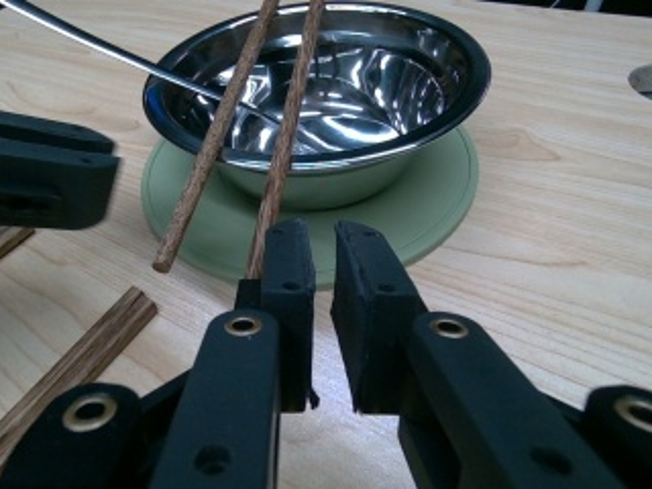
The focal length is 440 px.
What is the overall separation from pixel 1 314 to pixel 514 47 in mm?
318

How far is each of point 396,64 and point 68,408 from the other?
0.20 m

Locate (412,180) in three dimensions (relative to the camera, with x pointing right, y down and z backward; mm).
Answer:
(38, -28, -199)

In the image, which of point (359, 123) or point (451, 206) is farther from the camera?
point (359, 123)

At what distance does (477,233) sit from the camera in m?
0.18

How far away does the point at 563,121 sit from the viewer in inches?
9.25

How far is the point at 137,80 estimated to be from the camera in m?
0.29

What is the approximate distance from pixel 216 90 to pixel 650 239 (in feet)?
0.60

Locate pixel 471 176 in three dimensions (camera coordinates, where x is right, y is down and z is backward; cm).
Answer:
(6.4, -3.0, -20.2)

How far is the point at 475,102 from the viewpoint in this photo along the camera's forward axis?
0.15 m

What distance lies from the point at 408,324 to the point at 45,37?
1.390ft

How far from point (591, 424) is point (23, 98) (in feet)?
1.15

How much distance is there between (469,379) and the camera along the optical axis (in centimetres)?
5.6

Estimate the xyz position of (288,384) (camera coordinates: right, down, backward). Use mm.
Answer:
(-6, 22, -71)

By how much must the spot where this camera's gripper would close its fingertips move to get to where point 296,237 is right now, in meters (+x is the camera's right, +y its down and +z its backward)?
(-0.004, -0.008, 0.030)

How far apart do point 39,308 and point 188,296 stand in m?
0.06

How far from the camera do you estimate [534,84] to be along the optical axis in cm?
26.0

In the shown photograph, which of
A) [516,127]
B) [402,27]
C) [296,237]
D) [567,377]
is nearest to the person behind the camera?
[296,237]

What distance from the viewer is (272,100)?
0.737 feet

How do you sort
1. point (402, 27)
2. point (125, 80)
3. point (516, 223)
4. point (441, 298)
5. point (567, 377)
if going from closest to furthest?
1. point (567, 377)
2. point (441, 298)
3. point (516, 223)
4. point (402, 27)
5. point (125, 80)

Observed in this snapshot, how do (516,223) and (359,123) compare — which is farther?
(359,123)

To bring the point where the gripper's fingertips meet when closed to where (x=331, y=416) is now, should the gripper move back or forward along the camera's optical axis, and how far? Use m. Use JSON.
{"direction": "forward", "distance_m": 0.023}

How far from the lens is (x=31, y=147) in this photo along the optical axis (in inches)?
4.30

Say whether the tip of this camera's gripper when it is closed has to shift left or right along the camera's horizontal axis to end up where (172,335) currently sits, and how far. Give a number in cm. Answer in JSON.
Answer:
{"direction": "left", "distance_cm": 5.4}

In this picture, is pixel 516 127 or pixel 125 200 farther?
pixel 516 127

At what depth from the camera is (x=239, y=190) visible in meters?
0.20

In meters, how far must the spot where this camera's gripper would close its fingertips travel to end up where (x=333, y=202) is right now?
0.07
